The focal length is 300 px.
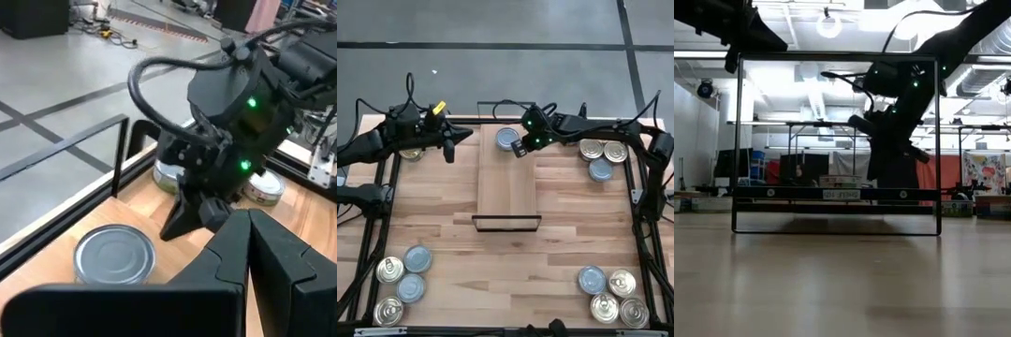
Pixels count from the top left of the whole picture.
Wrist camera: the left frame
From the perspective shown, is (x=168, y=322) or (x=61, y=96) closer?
(x=168, y=322)

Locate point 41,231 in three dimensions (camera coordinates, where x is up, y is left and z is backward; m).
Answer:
(-0.084, 0.164, -0.433)

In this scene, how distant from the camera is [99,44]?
3.498 meters

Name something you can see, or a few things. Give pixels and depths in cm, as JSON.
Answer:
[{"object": "tin", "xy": [115, 255], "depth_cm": 31.8}, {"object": "table", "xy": [314, 230], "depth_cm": 54.5}]

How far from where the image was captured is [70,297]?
0.037 metres

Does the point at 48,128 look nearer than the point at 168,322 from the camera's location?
No

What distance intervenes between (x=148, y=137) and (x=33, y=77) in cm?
229.1

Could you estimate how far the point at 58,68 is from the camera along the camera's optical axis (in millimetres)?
2825

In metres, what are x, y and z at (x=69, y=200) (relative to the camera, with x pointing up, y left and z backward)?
(-0.048, 0.144, -0.483)

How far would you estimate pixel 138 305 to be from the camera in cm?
3.6

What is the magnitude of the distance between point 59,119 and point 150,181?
184.5 centimetres

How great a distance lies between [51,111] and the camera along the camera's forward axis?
228.9 cm

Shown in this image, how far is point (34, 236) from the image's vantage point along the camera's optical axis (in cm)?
42.5

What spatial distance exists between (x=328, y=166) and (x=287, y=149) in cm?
11.2

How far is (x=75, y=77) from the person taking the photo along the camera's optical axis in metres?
2.775

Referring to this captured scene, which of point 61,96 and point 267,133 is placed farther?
point 61,96

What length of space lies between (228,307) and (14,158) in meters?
1.991

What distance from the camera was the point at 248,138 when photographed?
0.299m
